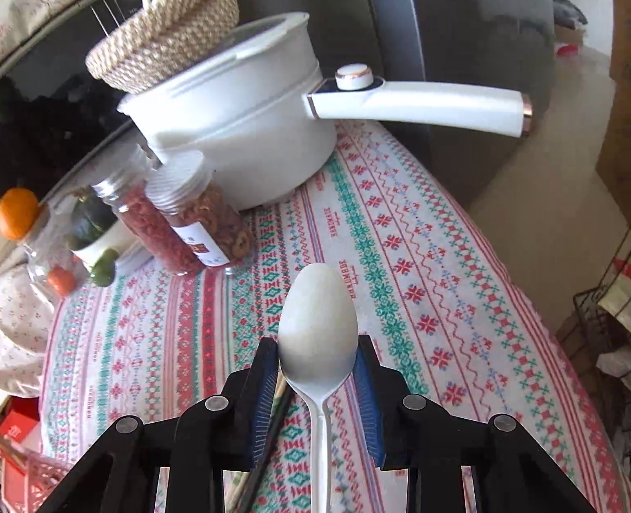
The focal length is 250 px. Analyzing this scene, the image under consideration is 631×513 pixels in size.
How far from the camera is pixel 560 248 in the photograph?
0.519m

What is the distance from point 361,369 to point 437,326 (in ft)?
0.450

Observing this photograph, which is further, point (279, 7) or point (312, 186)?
point (279, 7)

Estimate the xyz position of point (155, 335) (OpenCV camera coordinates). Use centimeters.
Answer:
(-16.8, 8.2, 27.7)

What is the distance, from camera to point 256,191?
33.2 cm

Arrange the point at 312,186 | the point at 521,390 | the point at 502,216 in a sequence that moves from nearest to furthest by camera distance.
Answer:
the point at 521,390, the point at 312,186, the point at 502,216

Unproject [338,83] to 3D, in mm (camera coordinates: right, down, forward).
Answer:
(22, -169, 259)

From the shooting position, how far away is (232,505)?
159 millimetres

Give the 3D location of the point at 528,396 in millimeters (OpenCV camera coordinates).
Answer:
(145, 94, 150)

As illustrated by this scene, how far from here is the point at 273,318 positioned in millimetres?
254

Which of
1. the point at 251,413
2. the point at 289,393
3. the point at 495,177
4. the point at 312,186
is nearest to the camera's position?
the point at 251,413

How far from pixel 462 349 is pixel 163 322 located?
28.3 cm

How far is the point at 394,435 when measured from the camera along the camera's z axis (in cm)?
6.3

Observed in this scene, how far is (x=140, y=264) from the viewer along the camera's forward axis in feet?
1.157

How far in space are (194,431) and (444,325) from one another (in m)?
0.193

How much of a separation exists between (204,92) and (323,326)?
0.240m

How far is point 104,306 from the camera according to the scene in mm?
326

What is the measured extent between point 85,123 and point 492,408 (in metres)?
0.649

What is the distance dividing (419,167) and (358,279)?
158mm

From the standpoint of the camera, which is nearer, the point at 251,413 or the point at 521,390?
the point at 251,413

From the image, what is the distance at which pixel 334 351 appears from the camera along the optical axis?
9.8 cm

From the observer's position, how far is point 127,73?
205 mm

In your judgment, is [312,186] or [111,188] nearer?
[111,188]
